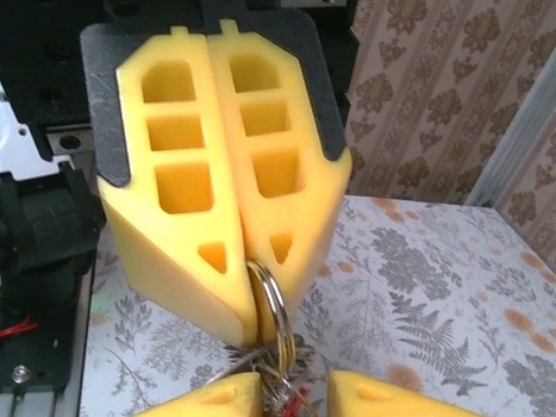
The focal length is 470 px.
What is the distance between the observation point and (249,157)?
0.308ft

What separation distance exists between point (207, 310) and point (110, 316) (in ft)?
1.372

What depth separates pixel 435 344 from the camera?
550 millimetres

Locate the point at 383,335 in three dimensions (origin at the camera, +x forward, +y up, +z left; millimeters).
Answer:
(542, -150, -125)

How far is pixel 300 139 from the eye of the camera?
9.7cm

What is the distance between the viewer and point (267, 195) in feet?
0.333

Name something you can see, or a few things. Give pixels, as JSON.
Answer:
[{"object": "keyring", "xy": [270, 303]}]

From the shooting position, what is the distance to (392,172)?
0.879m

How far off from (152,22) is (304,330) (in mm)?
452

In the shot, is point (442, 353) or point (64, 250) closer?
point (64, 250)

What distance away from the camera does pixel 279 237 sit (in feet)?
0.296

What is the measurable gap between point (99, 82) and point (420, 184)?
2.877ft

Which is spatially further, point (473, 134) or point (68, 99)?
point (473, 134)

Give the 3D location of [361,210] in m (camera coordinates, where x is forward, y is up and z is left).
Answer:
(0.759, -0.003, -0.136)

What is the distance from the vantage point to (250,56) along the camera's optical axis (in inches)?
4.04

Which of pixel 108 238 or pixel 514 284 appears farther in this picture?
pixel 514 284

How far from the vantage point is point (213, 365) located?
45.2cm

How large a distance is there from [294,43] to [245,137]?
0.089 feet
